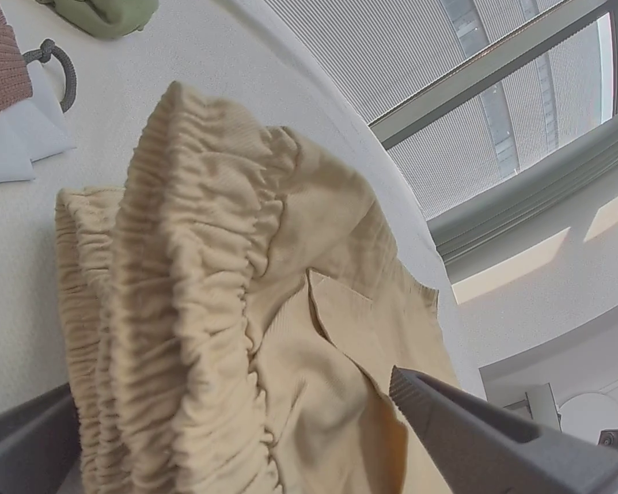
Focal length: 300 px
Assess if point (12, 328) is at a larger distance from the camera than point (507, 128). Answer: no
Is point (409, 40) or is point (240, 55) the farther one from the camera? Answer: point (409, 40)
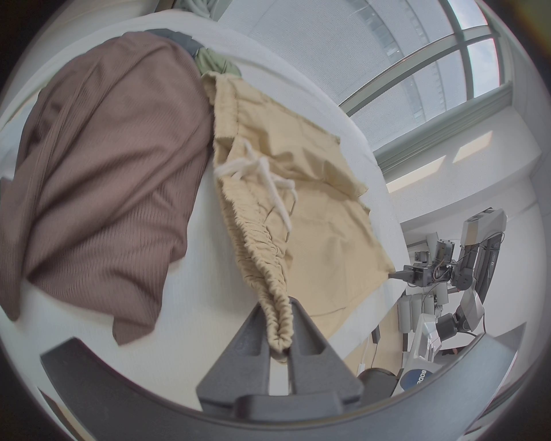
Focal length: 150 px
Assess if point (337, 167) is at a larger distance from the camera than point (223, 98). Answer: yes
Is point (327, 122) or is point (178, 136) the farther one from the camera? Answer: point (327, 122)
